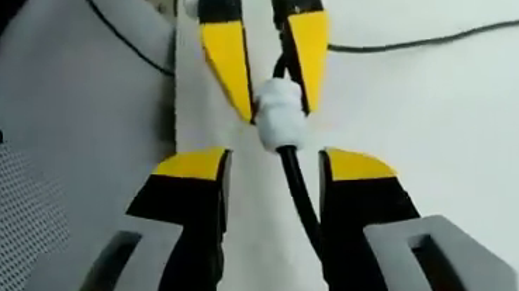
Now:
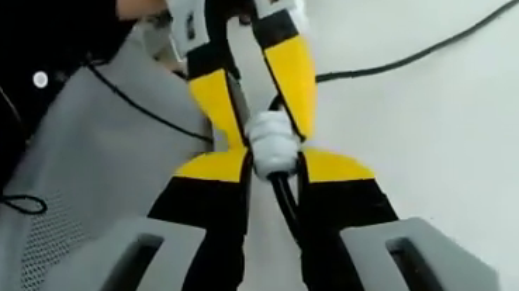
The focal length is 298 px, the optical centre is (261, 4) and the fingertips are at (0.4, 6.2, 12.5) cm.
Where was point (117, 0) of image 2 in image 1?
out of view
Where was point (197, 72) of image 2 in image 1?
[211, 16]
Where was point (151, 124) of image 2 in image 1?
[117, 46]
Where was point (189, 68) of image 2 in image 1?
[199, 8]
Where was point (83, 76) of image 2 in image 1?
out of view
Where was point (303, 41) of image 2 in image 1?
[326, 18]
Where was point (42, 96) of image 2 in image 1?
out of view
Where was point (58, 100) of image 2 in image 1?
[28, 4]
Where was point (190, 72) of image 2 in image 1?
[201, 13]
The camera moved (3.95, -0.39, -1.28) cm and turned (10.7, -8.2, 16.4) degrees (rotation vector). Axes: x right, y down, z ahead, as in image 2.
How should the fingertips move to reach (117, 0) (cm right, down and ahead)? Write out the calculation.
In image 1: out of view, so can't triangulate
Estimated depth ≈ 31.0 cm
Right of the camera ≈ -16.3 cm
Down from the camera ≈ -0.5 cm
Offset = (right, down, depth) − fingertips = (-16.3, -0.5, 31.0) − (0.4, 6.2, 12.5) = (-16.7, -6.7, 18.5) cm
Would the fingertips close on that exact spot? no
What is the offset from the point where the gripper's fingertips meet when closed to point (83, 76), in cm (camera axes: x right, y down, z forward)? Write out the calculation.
In image 1: out of view, so can't triangulate
Estimated depth ≈ 28.1 cm
Right of the camera ≈ -19.6 cm
Down from the camera ≈ 7.9 cm
Offset = (right, down, depth) − fingertips = (-19.6, 7.9, 28.1) − (0.4, 6.2, 12.5) = (-20.0, 1.7, 15.6) cm
Would the fingertips close on that exact spot? no
